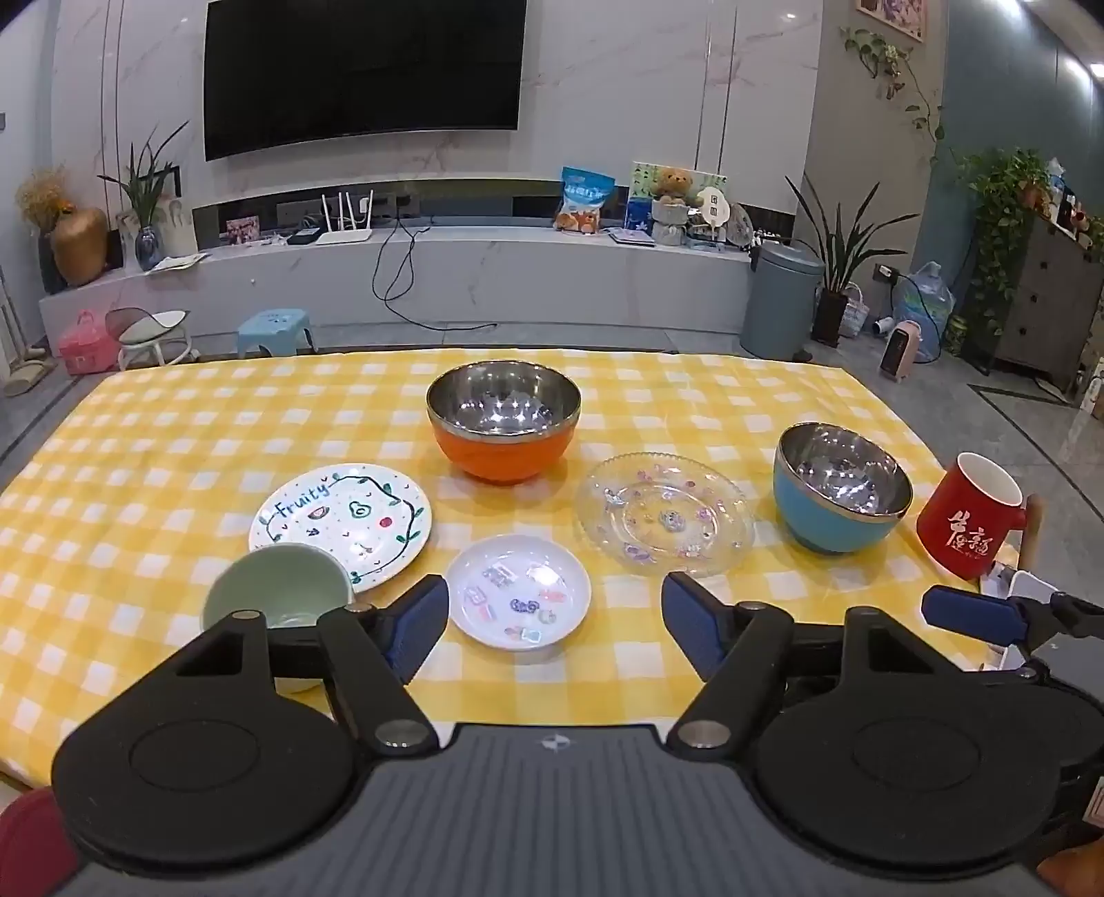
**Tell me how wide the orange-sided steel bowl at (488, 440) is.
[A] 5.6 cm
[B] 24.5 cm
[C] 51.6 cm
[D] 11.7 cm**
[D]

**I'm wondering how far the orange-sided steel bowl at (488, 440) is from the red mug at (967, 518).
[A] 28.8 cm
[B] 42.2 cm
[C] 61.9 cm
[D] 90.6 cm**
[B]

